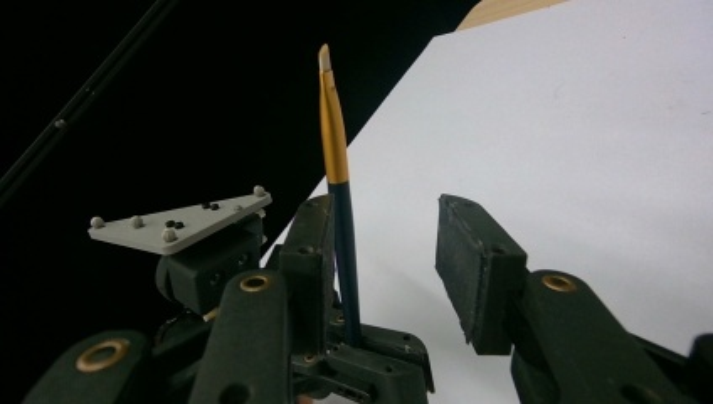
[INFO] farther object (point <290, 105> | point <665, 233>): Point <290, 105>
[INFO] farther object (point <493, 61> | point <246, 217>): Point <493, 61>
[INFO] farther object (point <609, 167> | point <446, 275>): Point <609, 167>
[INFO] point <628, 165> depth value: 0.226m
